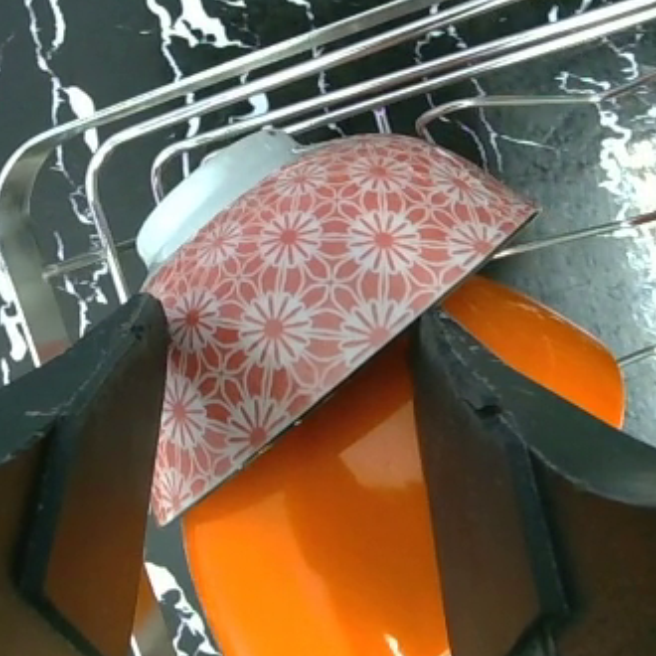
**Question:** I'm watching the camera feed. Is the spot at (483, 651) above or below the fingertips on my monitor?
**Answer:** below

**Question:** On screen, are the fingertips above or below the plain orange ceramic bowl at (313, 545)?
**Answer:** above

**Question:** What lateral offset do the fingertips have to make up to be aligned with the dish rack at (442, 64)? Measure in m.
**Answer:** 0.047 meters to the right

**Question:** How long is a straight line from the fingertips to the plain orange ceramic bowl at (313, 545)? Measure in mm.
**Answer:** ~44 millimeters

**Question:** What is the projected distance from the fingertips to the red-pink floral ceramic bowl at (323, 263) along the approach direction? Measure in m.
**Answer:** ~0.006 meters

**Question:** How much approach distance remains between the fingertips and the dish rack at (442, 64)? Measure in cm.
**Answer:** ~12.5 centimeters

